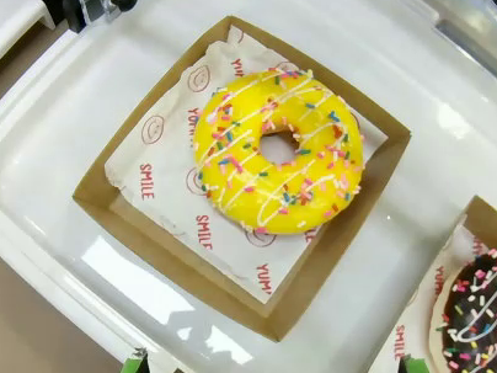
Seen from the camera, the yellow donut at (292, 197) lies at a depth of 224 millimetres.
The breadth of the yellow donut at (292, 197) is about 91 millimetres.
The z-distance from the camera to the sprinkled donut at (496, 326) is 220 millimetres.
